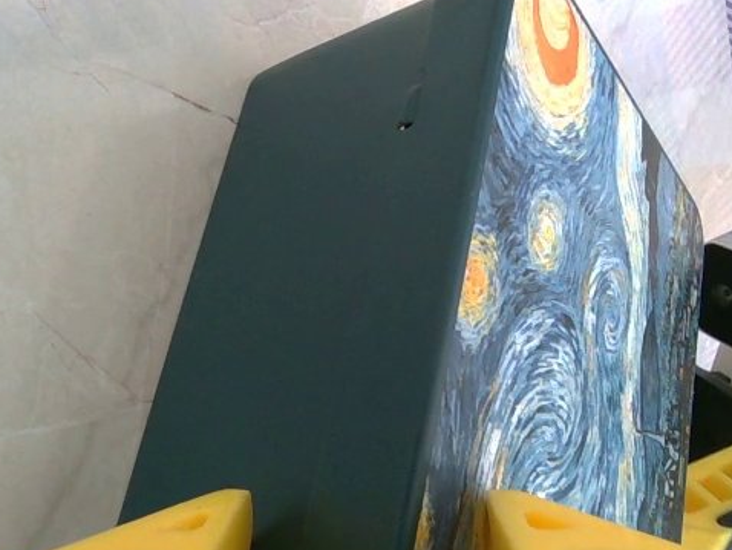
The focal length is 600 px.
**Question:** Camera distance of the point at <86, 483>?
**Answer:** Somewhere near 11.9 centimeters.

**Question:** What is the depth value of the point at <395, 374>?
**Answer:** Roughly 8.6 centimeters.

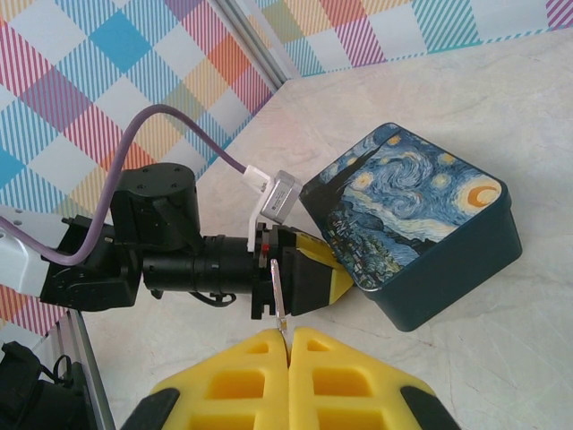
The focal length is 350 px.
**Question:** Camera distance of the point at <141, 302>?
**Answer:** Somewhere near 59.6 centimeters.

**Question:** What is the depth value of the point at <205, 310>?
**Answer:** Roughly 48.0 centimeters.

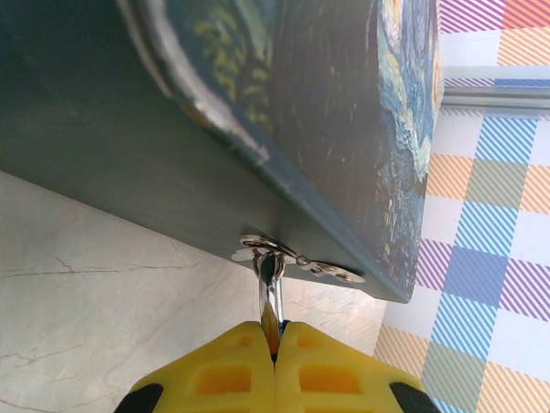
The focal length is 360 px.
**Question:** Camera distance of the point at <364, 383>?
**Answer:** Somewhere near 6.4 centimeters.

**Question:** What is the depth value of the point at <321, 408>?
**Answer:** Roughly 5.7 centimeters.

